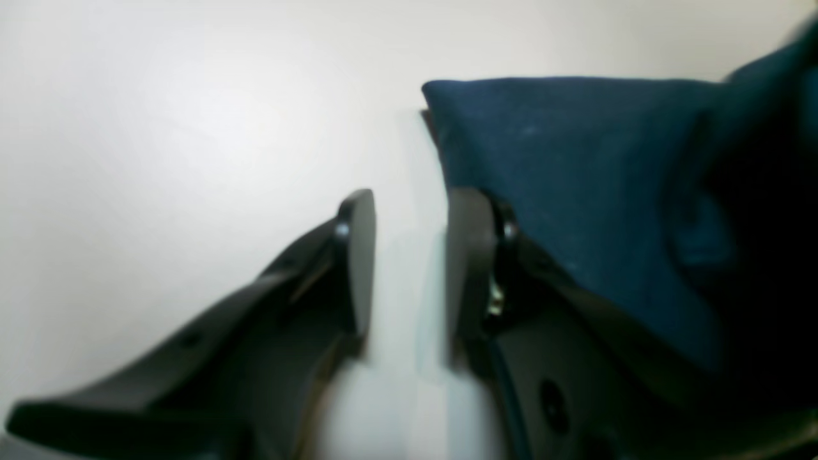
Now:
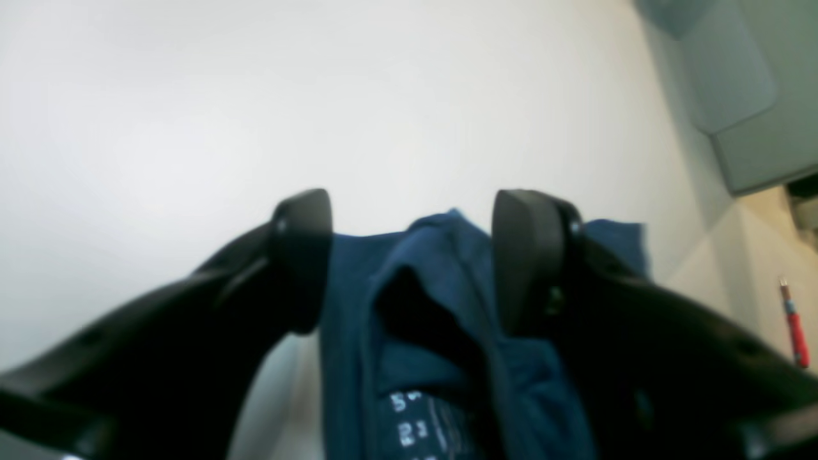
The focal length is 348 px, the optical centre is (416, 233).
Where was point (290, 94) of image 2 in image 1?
out of view
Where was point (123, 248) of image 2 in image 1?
[196, 114]
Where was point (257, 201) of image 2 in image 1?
[343, 54]
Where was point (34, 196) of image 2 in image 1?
[88, 55]
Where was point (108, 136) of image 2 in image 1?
out of view
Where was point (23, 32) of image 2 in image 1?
out of view
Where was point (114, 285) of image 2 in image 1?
[193, 157]
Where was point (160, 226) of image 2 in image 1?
[234, 87]
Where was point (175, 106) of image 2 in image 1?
out of view
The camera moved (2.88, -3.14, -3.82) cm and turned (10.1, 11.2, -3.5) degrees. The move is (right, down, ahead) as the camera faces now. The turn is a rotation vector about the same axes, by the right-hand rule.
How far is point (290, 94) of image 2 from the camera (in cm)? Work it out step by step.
Same point in image 1: out of view, so can't triangulate
Depth ≈ 20.5 cm
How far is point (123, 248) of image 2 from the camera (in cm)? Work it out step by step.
Same point in image 1: (196, 114)
Lens distortion: small
With the camera's turn undone = (196, 114) rotated by (-10.1, -11.2, 3.5) degrees = (109, 150)
Shift in y = 150 − 248 = -98 px
Pixels from centre = 150 − 233 = -83 px
Depth = (focal length × move down − pixels from centre × move ahead) / shift = (348 × (-3.14) − (-83) × (-3.82)) / (-98) = (-1092.72 − 317.06) / (-98) = -1409.78 / (-98) = 14.4 cm
